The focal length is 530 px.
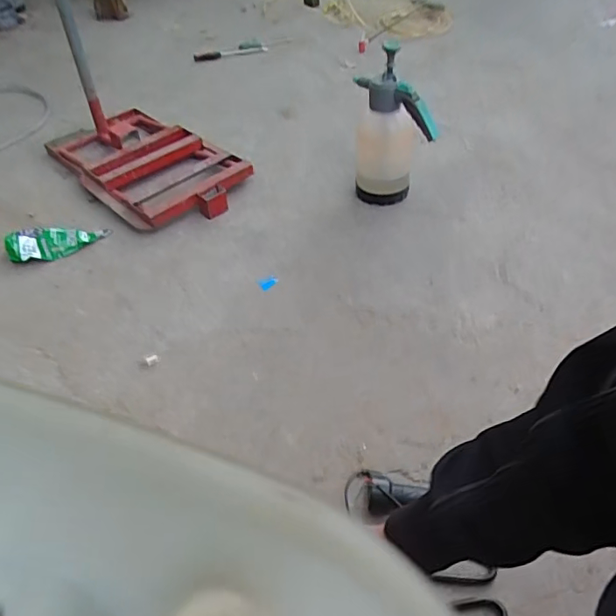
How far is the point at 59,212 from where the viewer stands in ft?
4.254

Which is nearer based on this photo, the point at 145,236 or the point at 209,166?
the point at 145,236

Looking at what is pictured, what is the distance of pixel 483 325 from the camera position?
0.978 m

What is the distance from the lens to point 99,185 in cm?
130.0

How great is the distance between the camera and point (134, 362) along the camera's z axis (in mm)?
928

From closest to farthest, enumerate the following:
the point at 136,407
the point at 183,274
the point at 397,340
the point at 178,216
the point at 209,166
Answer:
the point at 136,407, the point at 397,340, the point at 183,274, the point at 178,216, the point at 209,166

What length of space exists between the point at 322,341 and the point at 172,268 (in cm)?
37.6

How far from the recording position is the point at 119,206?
4.079 feet

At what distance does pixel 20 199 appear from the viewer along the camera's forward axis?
1.356 metres

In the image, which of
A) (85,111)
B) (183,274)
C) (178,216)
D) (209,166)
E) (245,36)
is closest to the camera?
(183,274)

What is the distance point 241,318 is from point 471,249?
50.5 centimetres

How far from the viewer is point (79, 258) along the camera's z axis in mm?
1157

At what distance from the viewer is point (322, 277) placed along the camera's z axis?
109.6cm

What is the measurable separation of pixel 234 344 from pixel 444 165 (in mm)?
770

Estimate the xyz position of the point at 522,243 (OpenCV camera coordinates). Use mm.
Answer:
(469, -140, 1150)

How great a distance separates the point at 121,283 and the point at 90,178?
1.284 ft

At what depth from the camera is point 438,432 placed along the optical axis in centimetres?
83.0

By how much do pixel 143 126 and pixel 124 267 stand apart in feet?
1.930

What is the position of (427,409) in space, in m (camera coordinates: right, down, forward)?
(0.194, 0.164, 0.857)

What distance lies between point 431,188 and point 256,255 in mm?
458

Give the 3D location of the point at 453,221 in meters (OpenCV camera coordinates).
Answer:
(0.331, -0.196, 1.197)

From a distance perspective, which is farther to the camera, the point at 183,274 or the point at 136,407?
the point at 183,274

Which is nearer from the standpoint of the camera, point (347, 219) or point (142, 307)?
point (142, 307)
